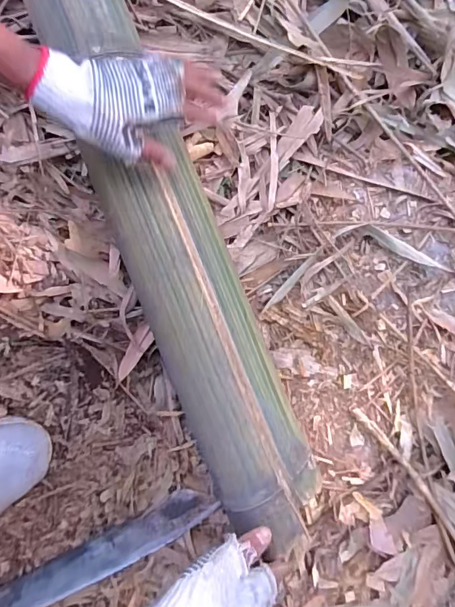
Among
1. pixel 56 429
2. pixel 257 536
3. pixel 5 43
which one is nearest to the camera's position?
pixel 5 43

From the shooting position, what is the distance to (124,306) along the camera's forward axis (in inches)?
22.78

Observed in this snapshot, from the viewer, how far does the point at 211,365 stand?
1.649 ft

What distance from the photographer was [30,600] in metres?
0.567

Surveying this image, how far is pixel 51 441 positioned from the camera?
0.582 meters

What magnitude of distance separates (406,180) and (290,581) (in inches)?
21.55

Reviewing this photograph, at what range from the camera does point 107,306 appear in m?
0.584

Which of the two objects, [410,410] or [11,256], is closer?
[11,256]

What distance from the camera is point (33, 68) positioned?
366 mm

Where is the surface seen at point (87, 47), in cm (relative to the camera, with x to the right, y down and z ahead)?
(-15.7, -29.3, 45.8)

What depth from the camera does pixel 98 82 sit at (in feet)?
1.311

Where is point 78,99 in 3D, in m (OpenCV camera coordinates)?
(-0.139, -0.196, 0.391)

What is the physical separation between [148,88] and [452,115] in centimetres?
49.8

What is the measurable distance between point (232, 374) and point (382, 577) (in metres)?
0.348

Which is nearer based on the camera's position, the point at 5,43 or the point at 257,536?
the point at 5,43

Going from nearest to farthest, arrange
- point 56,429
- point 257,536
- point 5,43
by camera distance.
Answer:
point 5,43 → point 257,536 → point 56,429

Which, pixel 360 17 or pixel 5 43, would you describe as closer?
pixel 5 43

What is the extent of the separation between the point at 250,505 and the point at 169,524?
5.20 inches

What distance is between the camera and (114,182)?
476 mm

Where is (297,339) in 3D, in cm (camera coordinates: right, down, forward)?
(9.3, 3.3, 60.7)

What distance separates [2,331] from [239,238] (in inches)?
12.17

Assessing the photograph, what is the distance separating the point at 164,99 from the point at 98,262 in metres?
0.241

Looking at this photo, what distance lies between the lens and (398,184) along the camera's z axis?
633mm
